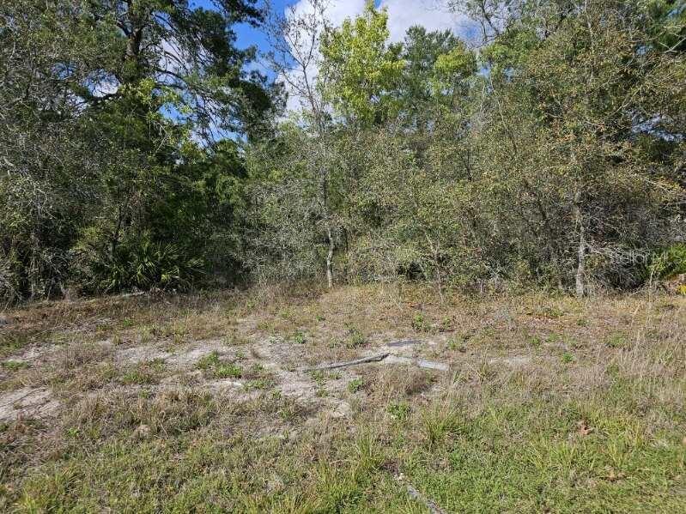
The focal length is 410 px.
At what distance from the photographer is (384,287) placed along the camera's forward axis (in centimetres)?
866

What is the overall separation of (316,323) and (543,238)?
4.72 m

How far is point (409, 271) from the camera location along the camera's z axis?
9.12 meters

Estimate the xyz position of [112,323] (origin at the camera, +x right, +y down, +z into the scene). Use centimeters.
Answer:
(-378, 108, 666)

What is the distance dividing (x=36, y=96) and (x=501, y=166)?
7.96 meters

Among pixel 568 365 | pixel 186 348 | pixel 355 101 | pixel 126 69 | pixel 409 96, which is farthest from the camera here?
pixel 409 96

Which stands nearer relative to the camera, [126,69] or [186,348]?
[186,348]

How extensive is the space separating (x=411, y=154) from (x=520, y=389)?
569 centimetres

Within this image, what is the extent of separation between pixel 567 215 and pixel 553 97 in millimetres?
2173

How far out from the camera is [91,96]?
8867 millimetres

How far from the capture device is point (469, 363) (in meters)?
4.58

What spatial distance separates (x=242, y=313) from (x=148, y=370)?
113 inches

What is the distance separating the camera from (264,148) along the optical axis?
1038 cm

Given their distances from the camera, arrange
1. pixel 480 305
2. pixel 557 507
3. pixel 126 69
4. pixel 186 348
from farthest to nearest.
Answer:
pixel 126 69 > pixel 480 305 > pixel 186 348 > pixel 557 507

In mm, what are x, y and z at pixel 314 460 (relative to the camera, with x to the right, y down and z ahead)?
(-203, 1458, 2918)

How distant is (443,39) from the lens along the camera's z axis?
71.6 feet

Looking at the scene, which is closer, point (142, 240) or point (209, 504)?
point (209, 504)

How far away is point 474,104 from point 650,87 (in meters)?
3.14

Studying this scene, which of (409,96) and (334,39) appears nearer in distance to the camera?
(334,39)

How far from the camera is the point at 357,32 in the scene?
48.6 feet

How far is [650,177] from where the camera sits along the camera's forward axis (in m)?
7.31

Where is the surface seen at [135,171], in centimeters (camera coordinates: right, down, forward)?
(-444, -184, 871)

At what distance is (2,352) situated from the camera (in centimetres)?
525
